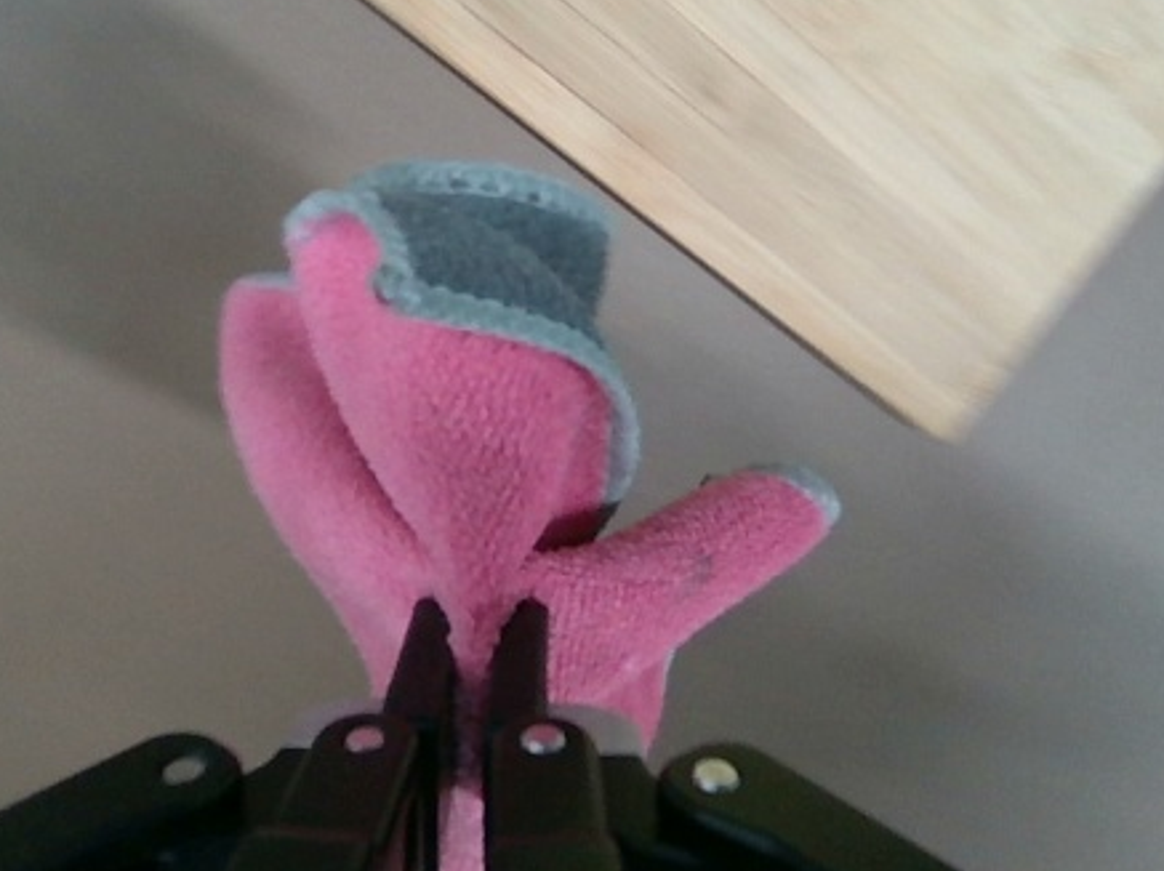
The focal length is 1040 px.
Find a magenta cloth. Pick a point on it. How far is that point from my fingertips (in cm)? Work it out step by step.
Where the fingertips would meet: at (479, 700), depth ≈ 16.4 cm
Magenta cloth: at (424, 398), depth ≈ 15.8 cm
Forward = object depth - fingertip depth = 15.8 - 16.4 = -0.6 cm
Right of the fingertips ≈ -0.8 cm
Down from the fingertips ≈ -4.9 cm
Distance = sqrt(forward^2 + right^2 + down^2) = sqrt((-0.6)^2 + (-0.8)^2 + (-4.9)^2) = 5.0 cm
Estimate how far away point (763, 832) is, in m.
0.101
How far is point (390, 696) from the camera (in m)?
0.132
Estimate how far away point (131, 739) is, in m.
0.406
